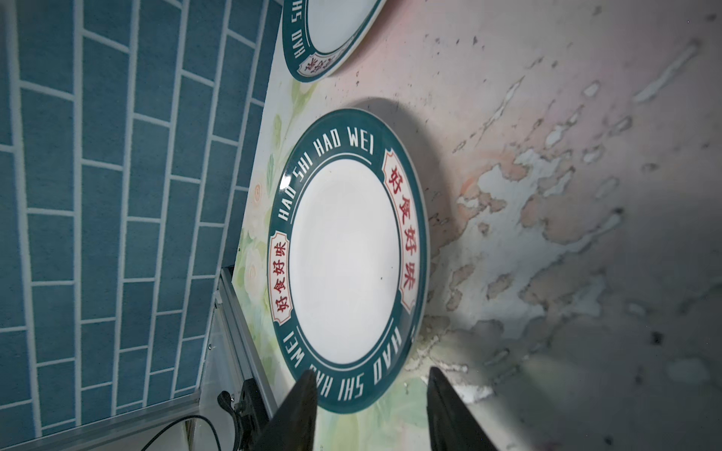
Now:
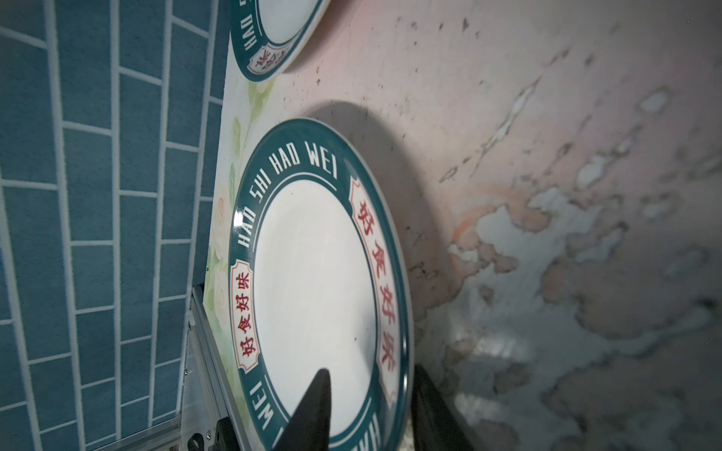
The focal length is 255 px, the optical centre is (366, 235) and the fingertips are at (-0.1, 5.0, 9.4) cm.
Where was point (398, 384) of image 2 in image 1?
[417, 294]
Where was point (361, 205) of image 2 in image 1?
[392, 171]
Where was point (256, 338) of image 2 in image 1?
[290, 297]
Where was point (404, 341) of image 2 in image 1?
[423, 263]
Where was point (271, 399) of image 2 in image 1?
[302, 344]
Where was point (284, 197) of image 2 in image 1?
[323, 175]
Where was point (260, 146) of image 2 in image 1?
[306, 133]
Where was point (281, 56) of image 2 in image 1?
[328, 63]
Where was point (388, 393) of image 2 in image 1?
[408, 305]
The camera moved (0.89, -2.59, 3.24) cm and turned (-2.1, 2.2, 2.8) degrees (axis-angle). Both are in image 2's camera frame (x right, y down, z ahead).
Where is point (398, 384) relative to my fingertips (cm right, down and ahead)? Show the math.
In image 1: (417, 294)
Lens distortion: small
Without the rotation = (417, 294) rotated by (2.1, -2.2, -2.8) degrees = (409, 282)
Disparity in y = 282 - 384 = -102 px
Pixels from centre = 282 - 235 = 47 px
Depth = (focal length * move down - pixels from centre * move ahead) / disparity = (255 * (-2.59) - 47 * 3.24) / (-102) = (-660.45 - 152.28) / (-102) = -812.73 / (-102) = 8.0 cm
Right of the camera ~ 1.0 cm
Down from the camera ~ 4.4 cm
From the fingertips = (right, down, depth) - fingertips = (1.0, 4.4, 8.0) - (-0.1, 5.0, 9.4) = (1.1, -0.6, -1.4) cm
Between the fingers? maybe
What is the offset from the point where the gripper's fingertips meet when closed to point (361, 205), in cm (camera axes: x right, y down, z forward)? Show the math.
In image 1: (392, 171)
Lens distortion: small
Without the rotation = (392, 171) rotated by (2.1, -2.2, -2.8) degrees = (379, 160)
Disparity in y = 160 - 205 = -45 px
Pixels from centre = 160 - 235 = -75 px
Depth = (focal length * move down - pixels from centre * move ahead) / disparity = (255 * (-2.59) - (-75) * 3.24) / (-45) = (-660.45 - (-243)) / (-45) = -417.45 / (-45) = 9.3 cm
Right of the camera = (x - centre x) * depth / focal length = (361 - 366) * 9.3 / 255 = -0.2 cm
Down from the camera = (y - centre y) * depth / focal length = (205 - 235) * 9.3 / 255 = -1.1 cm
From the fingertips = (right, down, depth) - fingertips = (-0.2, -1.1, 9.3) - (-0.1, 5.0, 9.4) = (-0.1, -6.1, -0.1) cm
Between the fingers? no
